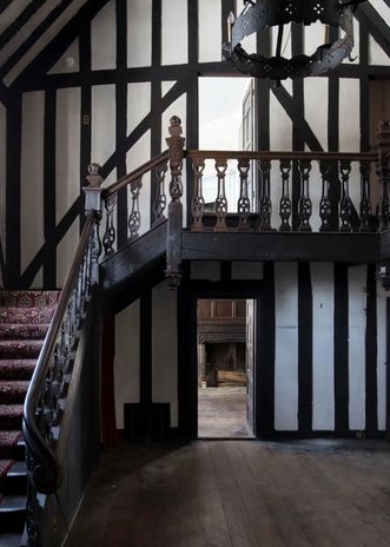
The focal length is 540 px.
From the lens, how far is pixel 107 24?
7.18 meters

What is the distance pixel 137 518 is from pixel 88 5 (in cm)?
626

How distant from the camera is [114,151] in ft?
23.5

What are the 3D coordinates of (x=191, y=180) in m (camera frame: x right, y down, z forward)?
(-0.05, -1.25, 7.27)

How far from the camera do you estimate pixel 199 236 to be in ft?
17.9

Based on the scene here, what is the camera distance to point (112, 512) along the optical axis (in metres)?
4.42

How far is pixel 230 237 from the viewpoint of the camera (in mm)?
5490

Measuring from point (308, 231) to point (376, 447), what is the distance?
296 centimetres

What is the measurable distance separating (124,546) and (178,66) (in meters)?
5.87

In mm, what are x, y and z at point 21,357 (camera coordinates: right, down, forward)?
(-1584, 770, 4846)

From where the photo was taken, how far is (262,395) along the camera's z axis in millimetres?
7046

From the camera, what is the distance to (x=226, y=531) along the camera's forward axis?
13.5ft

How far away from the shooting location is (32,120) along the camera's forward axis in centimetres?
709

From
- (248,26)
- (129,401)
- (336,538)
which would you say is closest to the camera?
(248,26)

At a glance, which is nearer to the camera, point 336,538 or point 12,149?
point 336,538

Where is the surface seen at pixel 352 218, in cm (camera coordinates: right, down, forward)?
(166, -58, 579)

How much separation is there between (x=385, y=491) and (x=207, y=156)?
142 inches

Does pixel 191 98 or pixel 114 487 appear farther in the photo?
pixel 191 98

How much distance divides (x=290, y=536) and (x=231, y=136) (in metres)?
8.63

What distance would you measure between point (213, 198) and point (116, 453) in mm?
6678

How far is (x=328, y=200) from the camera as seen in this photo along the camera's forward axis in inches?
229

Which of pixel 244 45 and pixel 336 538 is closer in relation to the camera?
pixel 336 538

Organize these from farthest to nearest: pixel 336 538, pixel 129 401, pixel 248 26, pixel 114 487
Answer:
pixel 129 401 > pixel 114 487 > pixel 336 538 > pixel 248 26
